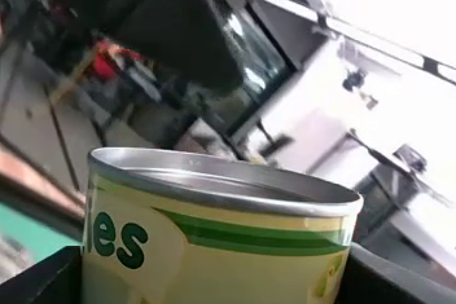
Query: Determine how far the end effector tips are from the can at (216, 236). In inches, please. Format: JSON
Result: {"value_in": 1.4}
